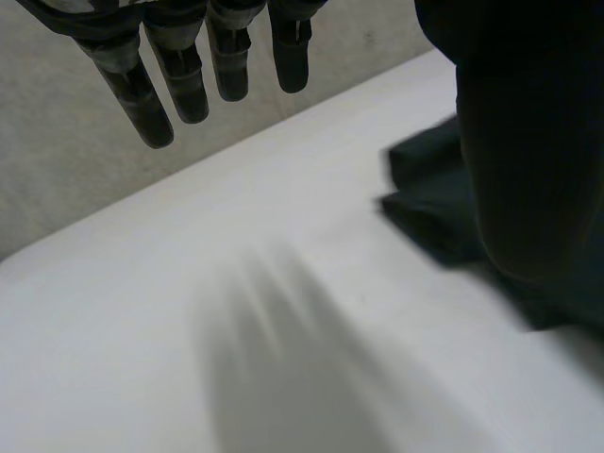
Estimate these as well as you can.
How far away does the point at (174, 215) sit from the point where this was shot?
Roughly 48.8 centimetres from the viewpoint.

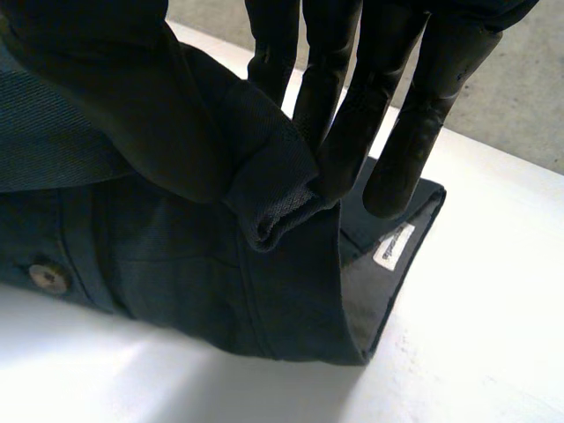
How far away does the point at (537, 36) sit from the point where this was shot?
Roughly 54.1 centimetres from the viewpoint.

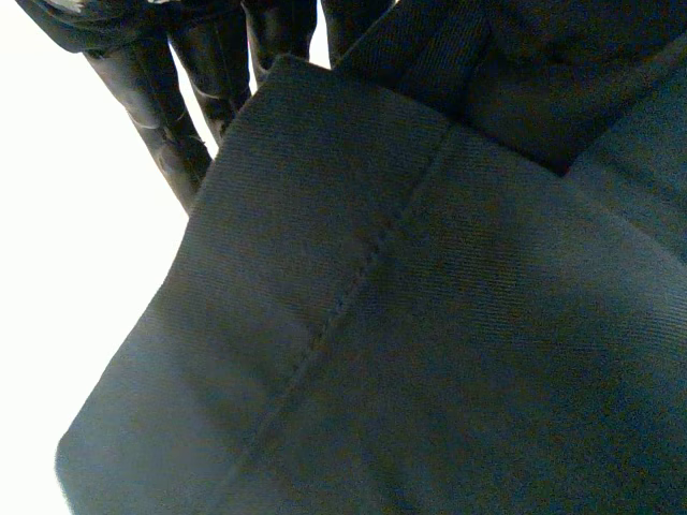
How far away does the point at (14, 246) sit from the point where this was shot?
Roughly 49.8 centimetres from the viewpoint.

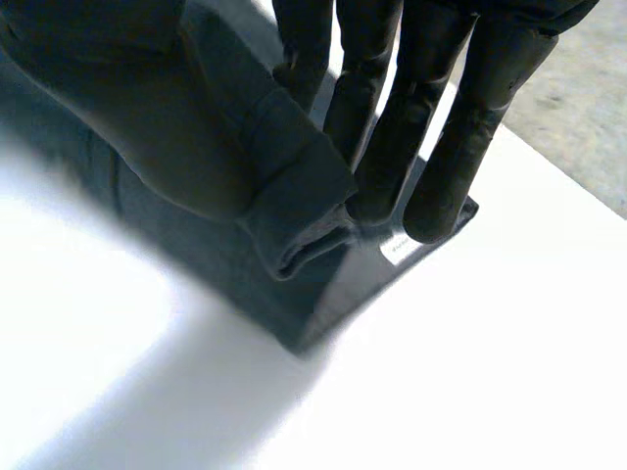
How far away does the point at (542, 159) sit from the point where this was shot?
Roughly 63.6 centimetres from the viewpoint.

